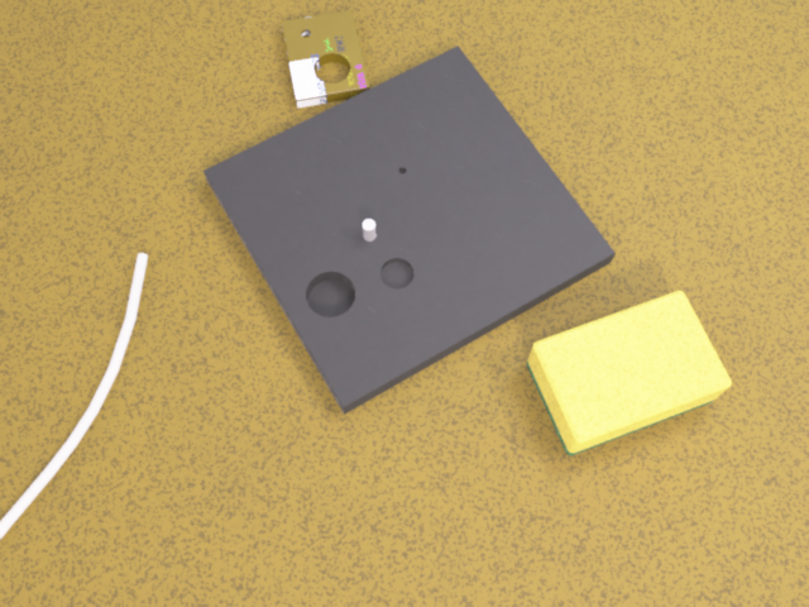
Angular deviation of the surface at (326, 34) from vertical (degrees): 90°
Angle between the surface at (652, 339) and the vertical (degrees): 90°
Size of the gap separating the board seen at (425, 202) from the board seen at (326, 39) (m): 0.004m
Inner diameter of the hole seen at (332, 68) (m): 0.026m
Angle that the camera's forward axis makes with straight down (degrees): 23°
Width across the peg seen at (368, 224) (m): 0.008m
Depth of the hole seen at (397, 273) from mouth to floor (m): 0.006m
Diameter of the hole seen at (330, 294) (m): 0.031m
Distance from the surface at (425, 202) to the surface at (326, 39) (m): 0.152m
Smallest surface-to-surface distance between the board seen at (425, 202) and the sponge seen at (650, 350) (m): 0.029m
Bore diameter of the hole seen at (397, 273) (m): 0.021m
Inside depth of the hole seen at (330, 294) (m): 0.013m
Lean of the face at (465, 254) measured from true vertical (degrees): 90°
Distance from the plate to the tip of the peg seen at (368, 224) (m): 0.016m
